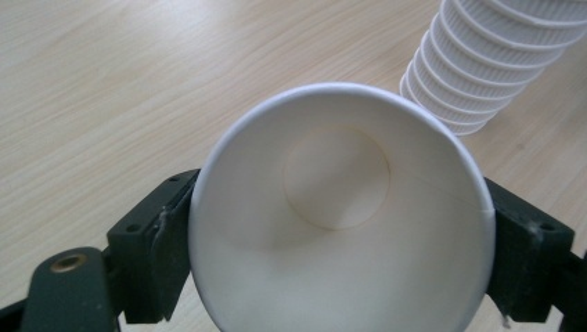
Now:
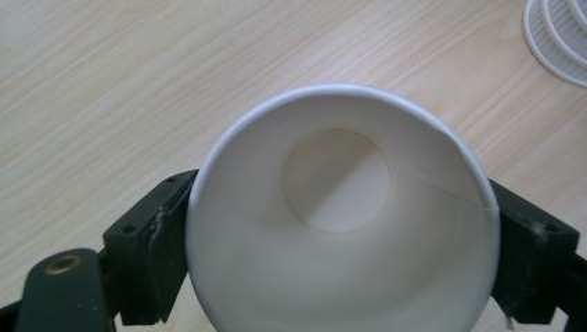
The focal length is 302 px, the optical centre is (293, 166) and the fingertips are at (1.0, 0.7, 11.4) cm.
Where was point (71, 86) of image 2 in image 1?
[47, 132]
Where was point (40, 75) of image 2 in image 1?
[20, 123]
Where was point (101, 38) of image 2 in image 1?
[81, 97]
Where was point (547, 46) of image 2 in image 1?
[425, 101]
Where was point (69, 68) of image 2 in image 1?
[48, 118]
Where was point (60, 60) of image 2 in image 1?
[41, 112]
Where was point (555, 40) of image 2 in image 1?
[430, 96]
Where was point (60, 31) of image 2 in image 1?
[45, 91]
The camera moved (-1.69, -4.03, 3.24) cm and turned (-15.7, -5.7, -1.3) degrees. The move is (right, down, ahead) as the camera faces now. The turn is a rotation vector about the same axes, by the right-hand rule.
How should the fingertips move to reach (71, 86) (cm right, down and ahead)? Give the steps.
Same point in image 1: (47, 132)
Lens distortion: small
Without the rotation = (47, 132) rotated by (15.7, 5.7, 1.3) degrees = (80, 44)
Parallax in y = 44 − 86 = -42 px
Pixels from centre = 44 − 166 = -122 px
Depth = (focal length × move down − pixels from centre × move ahead) ÷ parallax = (302 × (-4.03) − (-122) × 3.24) ÷ (-42) = (-1217.06 − (-395.28)) ÷ (-42) = -821.78 ÷ (-42) = 19.6 cm
Right of the camera ≈ -14.6 cm
Down from the camera ≈ -5.3 cm
Offset = (right, down, depth) − fingertips = (-14.6, -5.3, 19.6) − (1.0, 0.7, 11.4) = (-15.6, -6.0, 8.2) cm
If I closed now, would that point be between the fingertips? no
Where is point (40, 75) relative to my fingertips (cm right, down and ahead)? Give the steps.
Same point in image 1: (20, 123)
Lens distortion: small
Without the rotation = (20, 123) rotated by (15.7, 5.7, 1.3) degrees = (54, 34)
Parallax in y = 34 − 75 = -41 px
Pixels from centre = 34 − 166 = -132 px
Depth = (focal length × move down − pixels from centre × move ahead) ÷ parallax = (302 × (-4.03) − (-132) × 3.24) ÷ (-41) = (-1217.06 − (-427.68)) ÷ (-41) = -789.38 ÷ (-41) = 19.3 cm
Right of the camera ≈ -16.4 cm
Down from the camera ≈ -5.9 cm
Offset = (right, down, depth) − fingertips = (-16.4, -5.9, 19.3) − (1.0, 0.7, 11.4) = (-17.4, -6.6, 7.9) cm
If I closed now, would that point be between the fingertips? no
